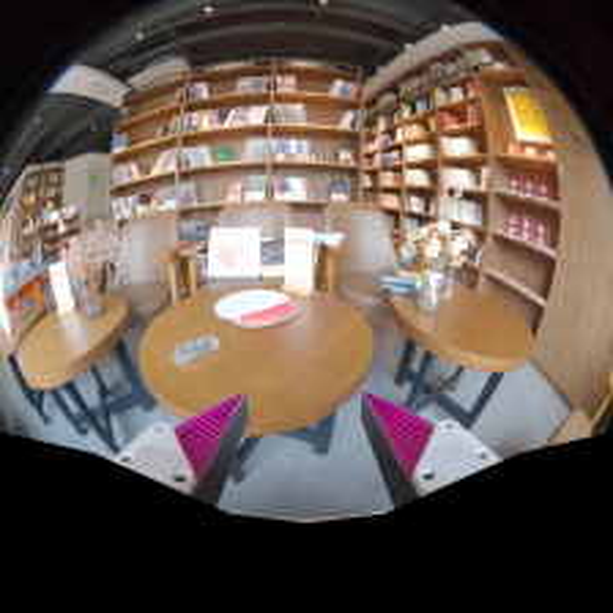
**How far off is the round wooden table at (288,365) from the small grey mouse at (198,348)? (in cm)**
20.1 cm

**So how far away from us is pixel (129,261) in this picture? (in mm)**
1184 mm

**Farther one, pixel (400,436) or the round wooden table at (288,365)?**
the round wooden table at (288,365)

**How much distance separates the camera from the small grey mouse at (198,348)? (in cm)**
47.8 cm

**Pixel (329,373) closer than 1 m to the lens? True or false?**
true

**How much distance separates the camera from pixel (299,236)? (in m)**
0.745 m

